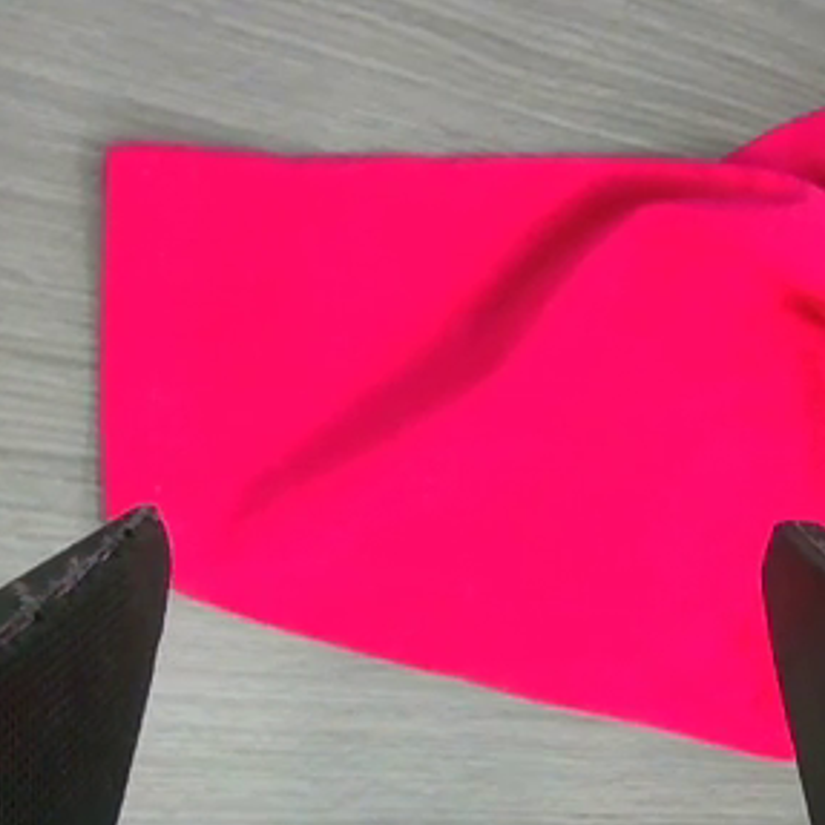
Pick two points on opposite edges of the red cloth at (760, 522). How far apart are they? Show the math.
Real span ≈ 21.4 cm
Edge pixels: (759, 751), (762, 139)
Span in the image = √((762 - 759)² + (751 - 139)²) = 612 px
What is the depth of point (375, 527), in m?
0.333
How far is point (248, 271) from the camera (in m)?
0.308
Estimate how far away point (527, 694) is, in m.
0.362
